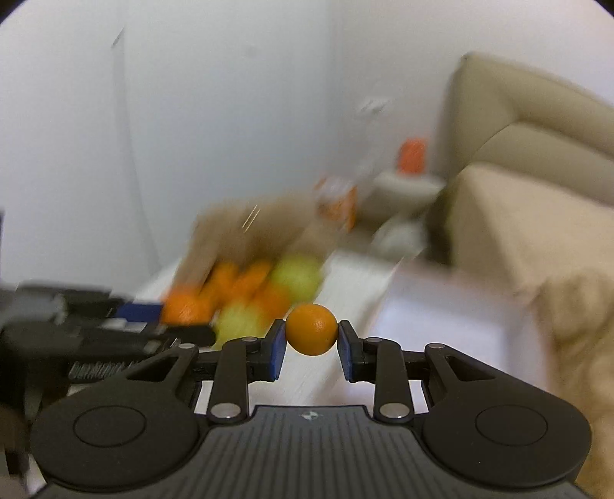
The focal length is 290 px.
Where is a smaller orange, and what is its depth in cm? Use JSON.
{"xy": [311, 328], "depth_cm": 11.8}
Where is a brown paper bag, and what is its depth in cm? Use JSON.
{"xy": [238, 234], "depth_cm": 39.7}
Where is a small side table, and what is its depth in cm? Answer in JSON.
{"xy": [408, 184], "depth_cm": 130.7}
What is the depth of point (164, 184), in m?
0.652
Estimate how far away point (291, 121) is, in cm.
117.9
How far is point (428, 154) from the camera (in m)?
1.417
